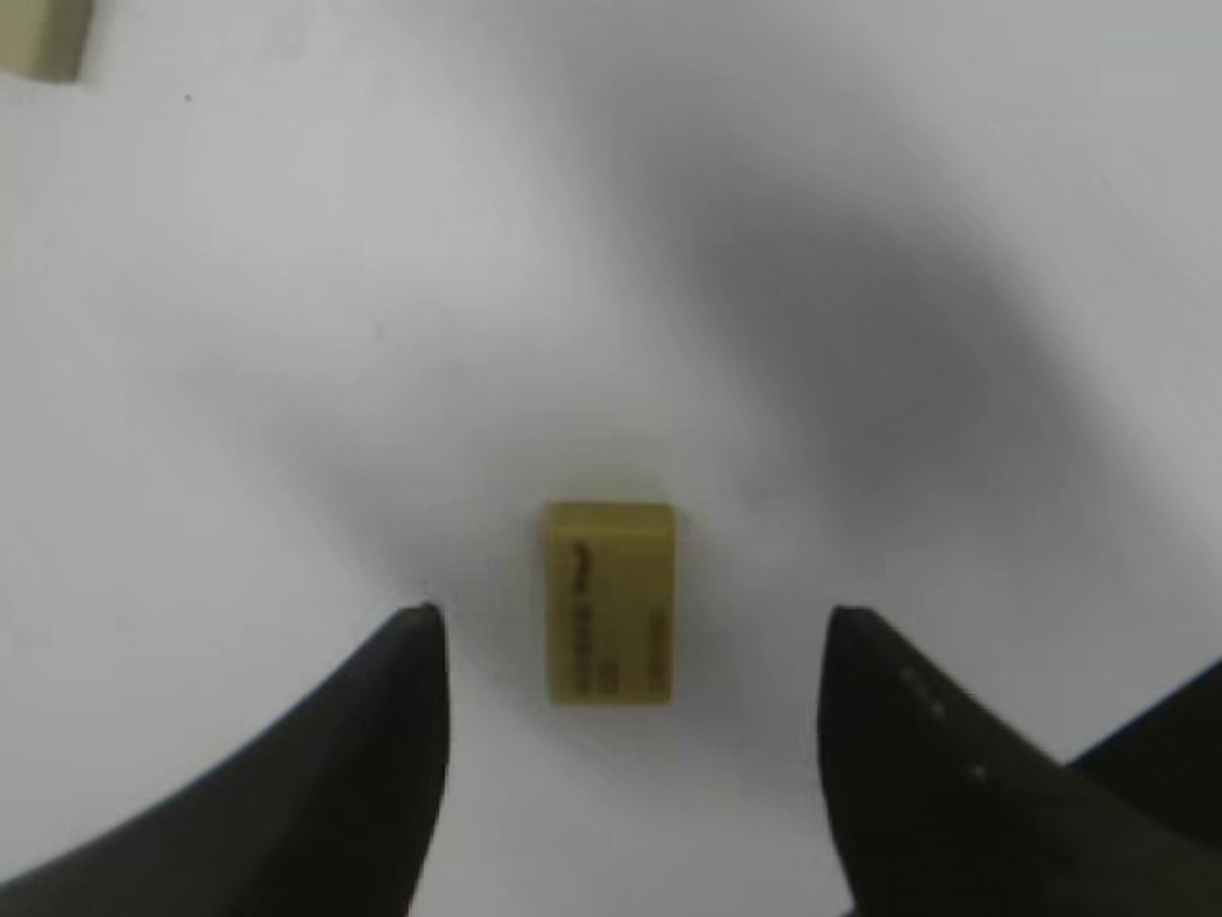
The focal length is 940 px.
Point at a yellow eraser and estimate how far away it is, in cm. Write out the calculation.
Pixel: (613, 604)
Edges: (611, 501), (611, 703)
Size in pixels = 703 − 501 = 202 px
Actual size ≈ 3.3 cm
Depth = focal length × actual size ÷ size in pixels = 940 × 3.3 ÷ 202 = 15.4 cm
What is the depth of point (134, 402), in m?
0.150
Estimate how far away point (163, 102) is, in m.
0.138
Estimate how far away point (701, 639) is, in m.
0.164
